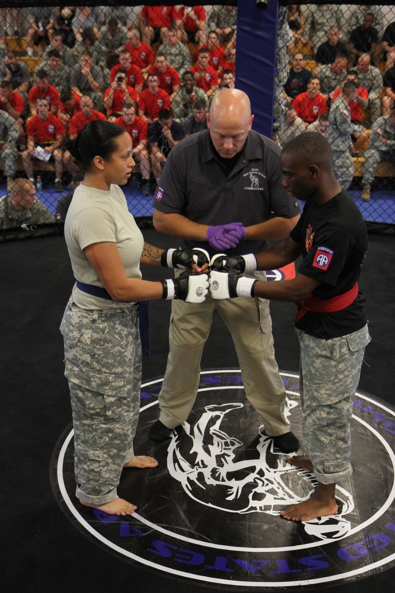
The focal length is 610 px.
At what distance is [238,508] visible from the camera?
2453 mm

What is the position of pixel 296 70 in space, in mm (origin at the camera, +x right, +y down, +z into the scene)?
(1080, -2461, 6744)

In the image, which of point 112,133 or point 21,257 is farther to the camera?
point 21,257

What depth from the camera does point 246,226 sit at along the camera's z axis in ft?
8.68

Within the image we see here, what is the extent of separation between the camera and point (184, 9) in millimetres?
7436

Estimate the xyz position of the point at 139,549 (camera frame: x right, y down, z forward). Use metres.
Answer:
(-0.21, 0.93, 2.24)

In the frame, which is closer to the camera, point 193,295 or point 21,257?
point 193,295

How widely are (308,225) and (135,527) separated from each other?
131 cm

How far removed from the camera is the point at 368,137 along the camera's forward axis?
6353 mm

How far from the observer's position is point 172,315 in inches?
110

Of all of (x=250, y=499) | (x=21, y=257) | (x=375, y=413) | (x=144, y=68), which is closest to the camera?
(x=250, y=499)

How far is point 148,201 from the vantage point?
6294 mm

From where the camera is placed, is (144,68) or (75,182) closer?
(75,182)

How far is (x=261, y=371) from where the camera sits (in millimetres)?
2731

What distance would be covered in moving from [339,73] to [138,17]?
93.0 inches

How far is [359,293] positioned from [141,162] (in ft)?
14.6

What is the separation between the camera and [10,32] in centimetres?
796

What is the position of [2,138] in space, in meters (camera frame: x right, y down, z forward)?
(-2.01, -1.63, 6.33)

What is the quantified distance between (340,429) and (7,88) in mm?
5439

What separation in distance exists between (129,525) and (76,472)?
0.29m

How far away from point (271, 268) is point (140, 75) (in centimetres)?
484

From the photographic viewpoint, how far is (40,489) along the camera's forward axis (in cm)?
254

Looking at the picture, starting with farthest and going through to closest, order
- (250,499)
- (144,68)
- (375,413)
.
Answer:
(144,68)
(375,413)
(250,499)
